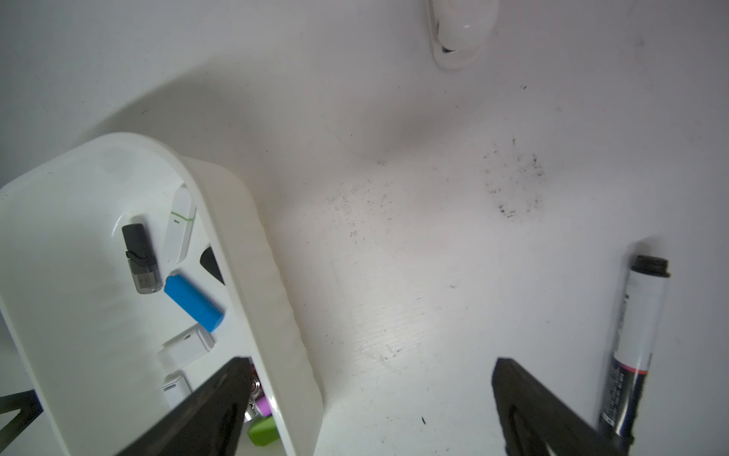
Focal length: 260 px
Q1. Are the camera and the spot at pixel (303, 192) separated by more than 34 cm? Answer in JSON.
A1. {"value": false}

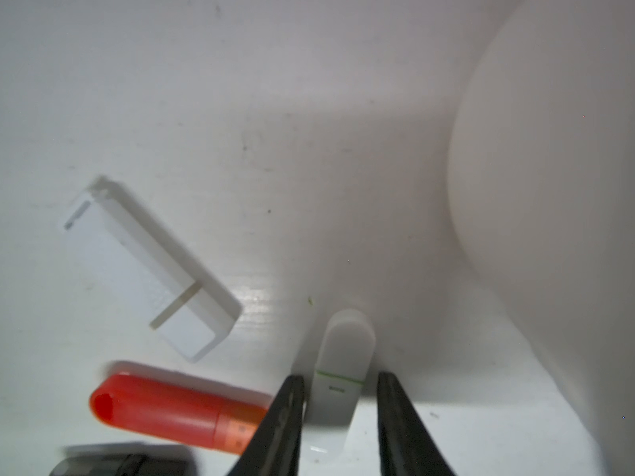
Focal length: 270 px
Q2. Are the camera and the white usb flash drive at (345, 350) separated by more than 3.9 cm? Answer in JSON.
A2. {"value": true}

